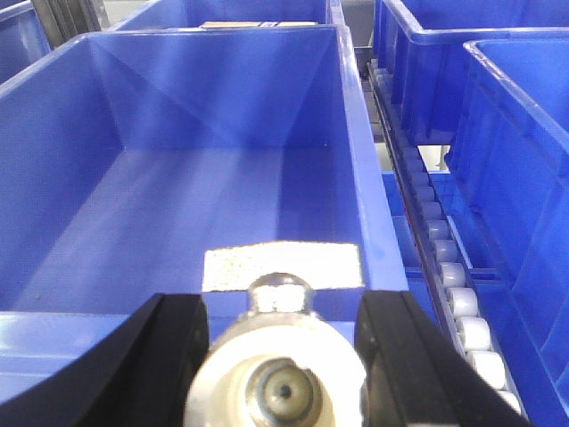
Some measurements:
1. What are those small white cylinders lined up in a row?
They look like the rollers or wheels of a conveyor track.
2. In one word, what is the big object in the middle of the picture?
Bin
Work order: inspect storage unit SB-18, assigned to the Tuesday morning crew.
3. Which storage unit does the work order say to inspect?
Unit SB-18
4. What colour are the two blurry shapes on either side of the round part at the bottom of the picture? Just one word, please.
Black
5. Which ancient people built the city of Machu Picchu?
The Inca built Machu Picchu.
6. What distance is there between the blue box at [379, 192] and the spot at [276, 392]?
Roughly 17.3 centimetres.
